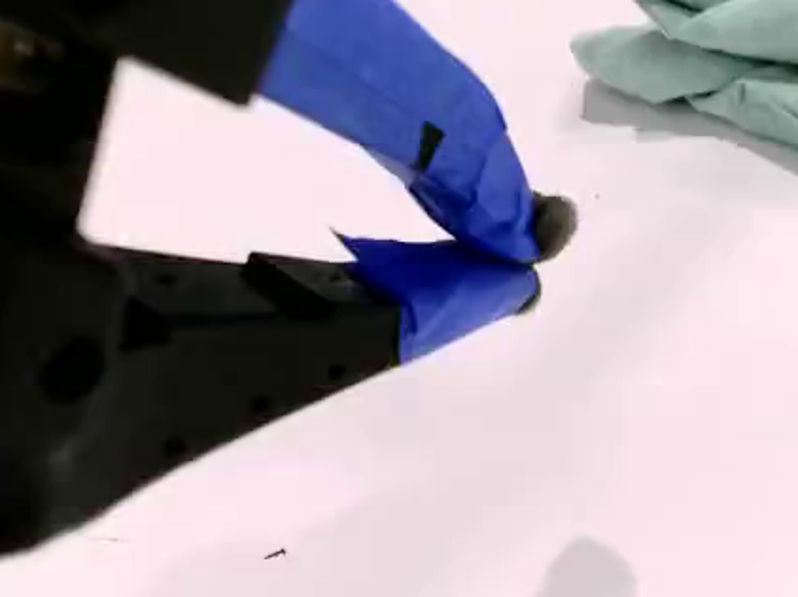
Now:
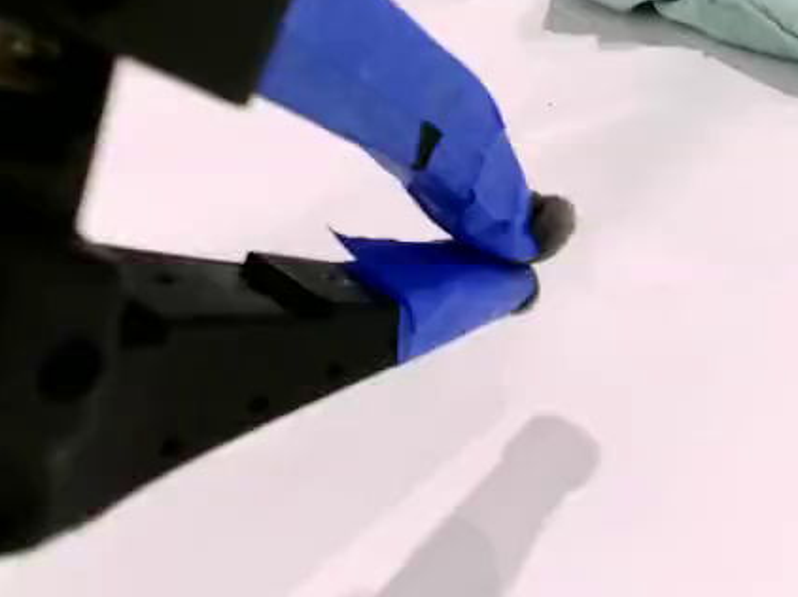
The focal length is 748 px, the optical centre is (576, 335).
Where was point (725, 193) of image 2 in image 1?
[764, 280]
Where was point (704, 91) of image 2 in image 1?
[737, 180]
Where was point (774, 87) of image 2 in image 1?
out of view
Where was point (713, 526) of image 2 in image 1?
out of view
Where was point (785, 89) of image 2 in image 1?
out of view
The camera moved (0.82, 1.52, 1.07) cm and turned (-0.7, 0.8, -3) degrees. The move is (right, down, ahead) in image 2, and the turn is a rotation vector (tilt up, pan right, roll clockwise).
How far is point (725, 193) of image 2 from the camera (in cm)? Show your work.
Match in image 1: (764, 280)
Lens distortion: small
With the camera's turn undone = (764, 280) rotated by (0.7, -0.8, 3) degrees = (756, 281)
Disparity in y = 281 − 193 = 88 px
Pixels from centre = 281 − 335 = -54 px
Depth = (focal length × move down − pixels from centre × move ahead) ÷ disparity = (748 × 1.52 − (-54) × 1.07) ÷ 88 = (1136.96 − (-57.78)) ÷ 88 = 1194.74 ÷ 88 = 13.6 cm
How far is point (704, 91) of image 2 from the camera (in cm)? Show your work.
Match in image 1: (737, 180)
Lens distortion: small
With the camera's turn undone = (737, 180) rotated by (0.7, -0.8, 3) degrees = (735, 179)
Disparity in y = 179 − 91 = 88 px
Pixels from centre = 179 − 335 = -156 px
Depth = (focal length × move down − pixels from centre × move ahead) ÷ disparity = (748 × 1.52 − (-156) × 1.07) ÷ 88 = (1136.96 − (-166.92)) ÷ 88 = 1303.88 ÷ 88 = 14.8 cm
